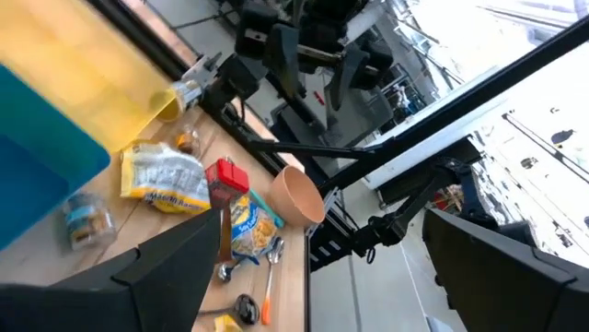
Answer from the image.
Find the depth of the ramen packet at (254, 229). A rough figure will do.
0.51 m.
Actual length of the spice jar at (88, 219), please. A rough figure will do.
0.06 m.
distance from camera to the spice jar at (88, 219)? A rough figure will do.
0.31 m.
